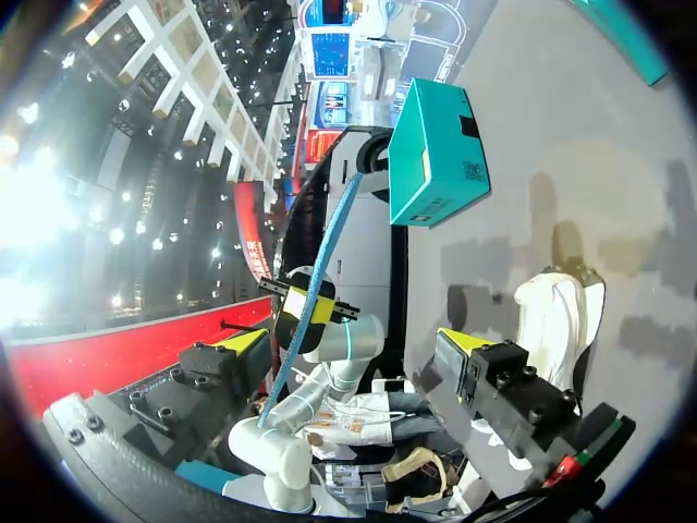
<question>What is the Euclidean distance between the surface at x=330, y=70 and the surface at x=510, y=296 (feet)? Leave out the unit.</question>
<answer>25.5</answer>
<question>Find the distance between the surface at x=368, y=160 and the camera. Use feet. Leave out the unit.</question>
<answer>9.5</answer>
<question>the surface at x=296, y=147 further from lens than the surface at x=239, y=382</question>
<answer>Yes.</answer>
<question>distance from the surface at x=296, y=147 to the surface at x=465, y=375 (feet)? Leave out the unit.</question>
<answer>26.2</answer>
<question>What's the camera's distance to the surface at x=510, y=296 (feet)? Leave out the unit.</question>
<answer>1.1</answer>
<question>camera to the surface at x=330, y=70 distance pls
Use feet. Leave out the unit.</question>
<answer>18.2</answer>
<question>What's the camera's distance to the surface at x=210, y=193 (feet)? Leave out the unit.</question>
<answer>18.2</answer>
